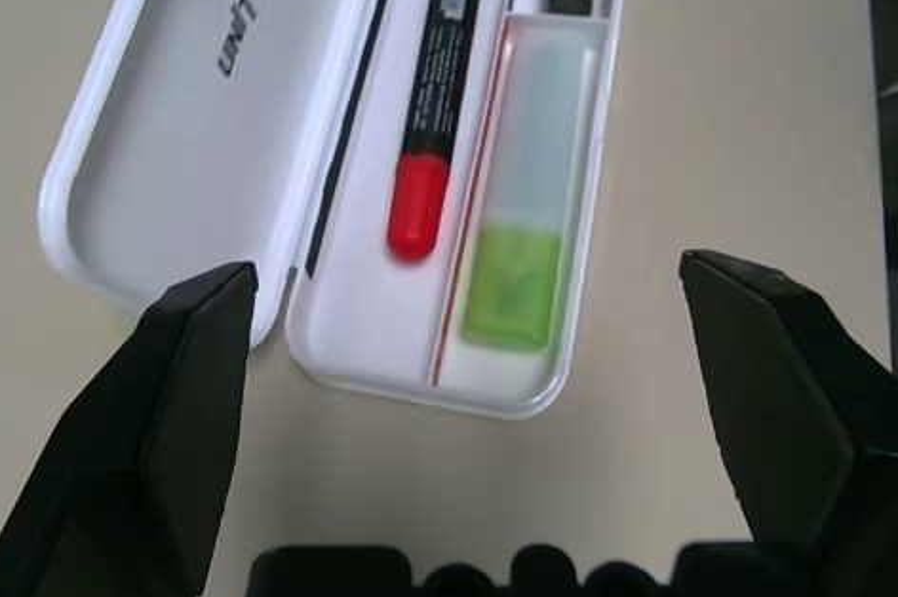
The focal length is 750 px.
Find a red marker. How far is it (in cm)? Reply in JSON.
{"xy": [421, 181], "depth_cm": 24.2}
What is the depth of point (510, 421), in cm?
22.2
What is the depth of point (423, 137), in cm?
24.7
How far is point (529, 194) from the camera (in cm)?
24.3
